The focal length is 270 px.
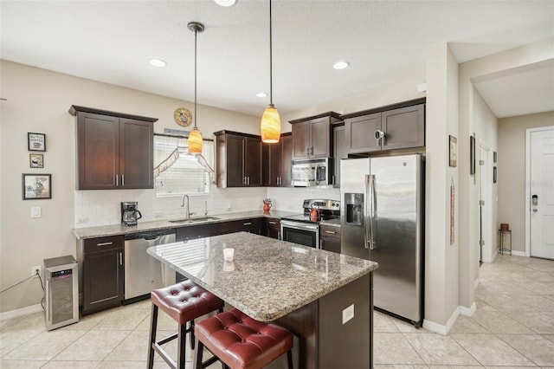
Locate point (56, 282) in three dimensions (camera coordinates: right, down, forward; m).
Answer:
(-2.27, 1.01, 2.75)

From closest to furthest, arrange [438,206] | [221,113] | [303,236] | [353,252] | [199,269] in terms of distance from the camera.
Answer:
[199,269] < [438,206] < [353,252] < [303,236] < [221,113]

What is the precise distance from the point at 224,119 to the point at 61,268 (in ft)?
10.8

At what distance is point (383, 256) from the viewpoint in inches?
117

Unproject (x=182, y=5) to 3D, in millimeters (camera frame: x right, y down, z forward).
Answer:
(-742, -1399, 2090)

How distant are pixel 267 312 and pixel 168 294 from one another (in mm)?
1220

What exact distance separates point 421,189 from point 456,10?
5.15ft

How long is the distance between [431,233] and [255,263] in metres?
1.93

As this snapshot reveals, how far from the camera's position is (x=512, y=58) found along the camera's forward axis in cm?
270

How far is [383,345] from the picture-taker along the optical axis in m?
2.47

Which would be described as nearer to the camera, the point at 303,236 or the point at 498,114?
the point at 303,236

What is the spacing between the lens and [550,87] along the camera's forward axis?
3.57m

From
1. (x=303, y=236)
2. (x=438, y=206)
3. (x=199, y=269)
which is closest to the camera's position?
(x=199, y=269)

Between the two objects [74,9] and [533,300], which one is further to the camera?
[533,300]

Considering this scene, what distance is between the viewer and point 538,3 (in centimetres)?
202

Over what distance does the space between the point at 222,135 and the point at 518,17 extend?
153 inches

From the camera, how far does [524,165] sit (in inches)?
201

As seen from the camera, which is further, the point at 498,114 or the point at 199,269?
the point at 498,114

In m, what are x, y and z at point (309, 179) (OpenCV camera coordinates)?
(0.52, -0.08, 4.31)

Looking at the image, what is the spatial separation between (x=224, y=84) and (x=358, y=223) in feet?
8.52

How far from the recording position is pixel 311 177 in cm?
428

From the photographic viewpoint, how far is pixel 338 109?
175 inches

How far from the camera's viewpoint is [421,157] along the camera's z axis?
2824 mm
